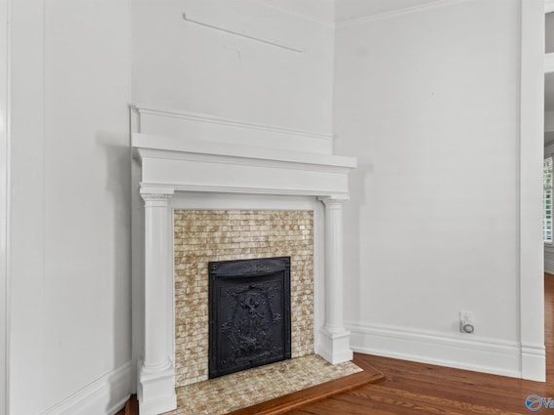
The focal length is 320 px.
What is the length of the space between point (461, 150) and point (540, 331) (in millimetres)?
1375

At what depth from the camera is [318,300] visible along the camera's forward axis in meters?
2.53

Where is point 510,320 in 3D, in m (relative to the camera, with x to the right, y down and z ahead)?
(1.68, 0.82, 2.30)

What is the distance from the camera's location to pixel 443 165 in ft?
8.13

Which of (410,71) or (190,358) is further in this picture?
(410,71)

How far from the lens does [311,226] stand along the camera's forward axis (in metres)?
2.52

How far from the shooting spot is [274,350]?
7.64 feet

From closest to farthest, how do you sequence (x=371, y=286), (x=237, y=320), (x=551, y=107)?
(x=237, y=320) < (x=371, y=286) < (x=551, y=107)

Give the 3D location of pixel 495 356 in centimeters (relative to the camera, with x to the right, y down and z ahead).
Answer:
(158, 108, 230)

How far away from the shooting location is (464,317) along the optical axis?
2.40m

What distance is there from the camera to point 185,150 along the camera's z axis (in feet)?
5.97

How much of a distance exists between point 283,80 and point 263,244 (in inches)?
52.1

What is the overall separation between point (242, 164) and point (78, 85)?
0.98 m

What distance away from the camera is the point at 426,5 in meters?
2.51

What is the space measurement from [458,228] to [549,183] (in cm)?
538

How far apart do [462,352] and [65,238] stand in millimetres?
2740

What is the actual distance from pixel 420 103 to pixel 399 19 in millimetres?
715

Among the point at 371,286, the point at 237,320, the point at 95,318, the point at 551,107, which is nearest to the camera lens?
the point at 95,318

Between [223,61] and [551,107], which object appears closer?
[223,61]

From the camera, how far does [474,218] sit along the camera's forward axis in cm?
240

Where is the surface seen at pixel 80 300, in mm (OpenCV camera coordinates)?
(-1033, 488, 1646)

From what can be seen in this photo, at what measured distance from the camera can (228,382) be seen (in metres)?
2.06
